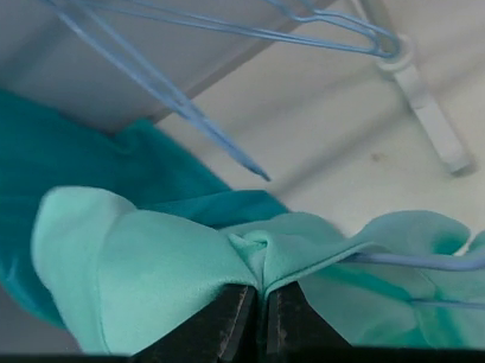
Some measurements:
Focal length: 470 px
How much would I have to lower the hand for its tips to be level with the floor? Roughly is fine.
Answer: around 45 cm
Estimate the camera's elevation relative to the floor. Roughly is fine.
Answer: around 59 cm
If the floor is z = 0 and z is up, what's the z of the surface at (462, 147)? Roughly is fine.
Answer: around 2 cm
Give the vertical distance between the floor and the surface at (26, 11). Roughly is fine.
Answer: around 26 cm
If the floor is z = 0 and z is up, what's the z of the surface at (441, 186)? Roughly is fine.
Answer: around 0 cm
